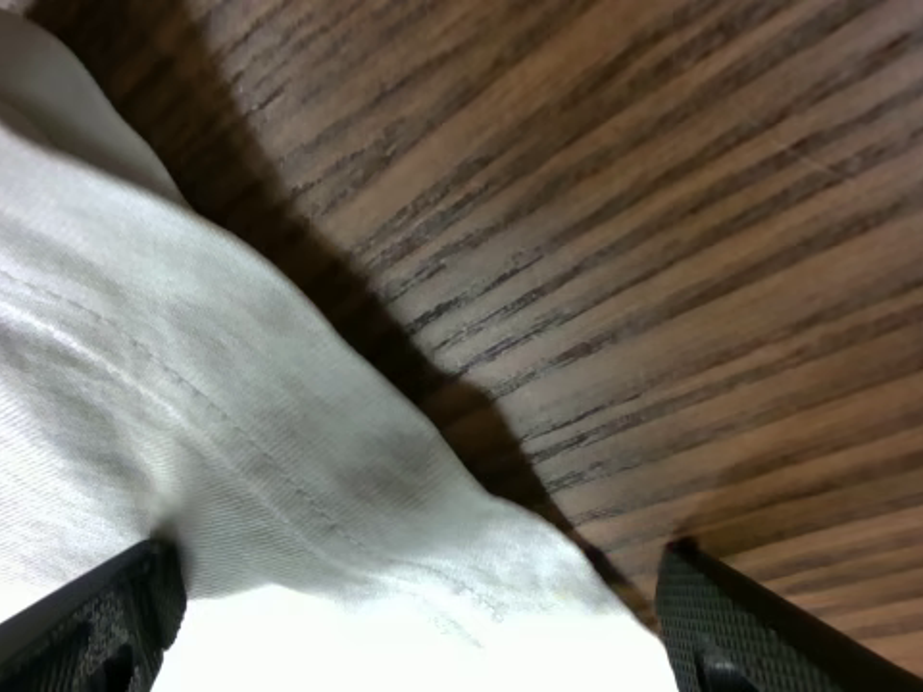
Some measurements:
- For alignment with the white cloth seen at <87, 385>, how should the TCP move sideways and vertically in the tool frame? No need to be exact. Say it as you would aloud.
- left: four centimetres, up: three centimetres
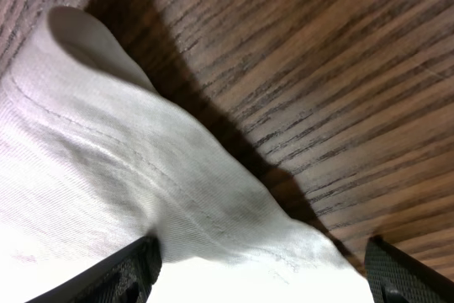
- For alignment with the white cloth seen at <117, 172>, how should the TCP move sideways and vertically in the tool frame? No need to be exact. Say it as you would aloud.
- left: four centimetres, up: three centimetres
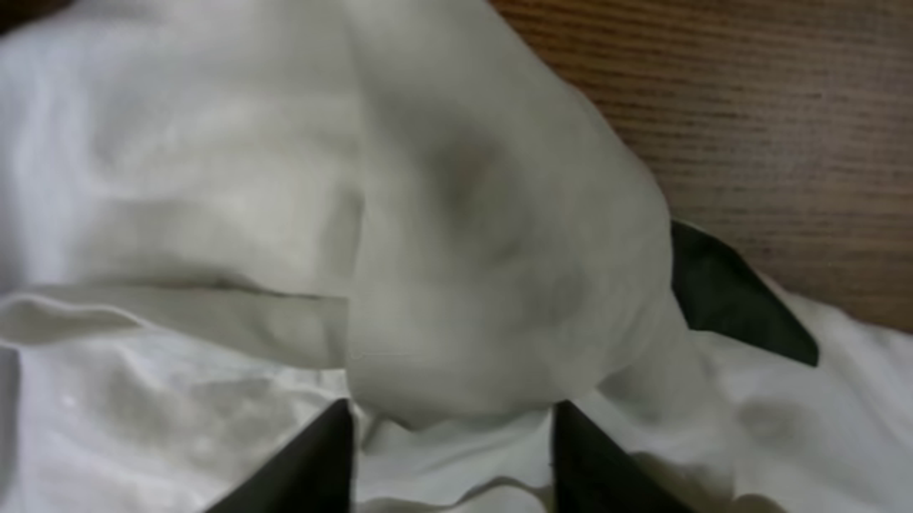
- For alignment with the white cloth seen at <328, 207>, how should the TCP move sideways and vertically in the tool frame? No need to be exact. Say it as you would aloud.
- left: three centimetres, up: four centimetres
